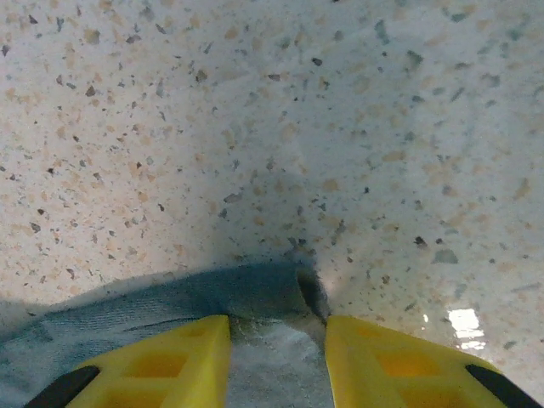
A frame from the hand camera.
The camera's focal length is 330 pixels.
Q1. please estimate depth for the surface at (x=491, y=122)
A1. around 0.069 metres

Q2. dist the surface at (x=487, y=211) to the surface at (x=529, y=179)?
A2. around 0.010 metres

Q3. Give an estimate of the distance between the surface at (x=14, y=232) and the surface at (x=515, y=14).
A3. around 0.143 metres

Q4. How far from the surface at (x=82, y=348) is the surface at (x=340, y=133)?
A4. around 0.111 metres

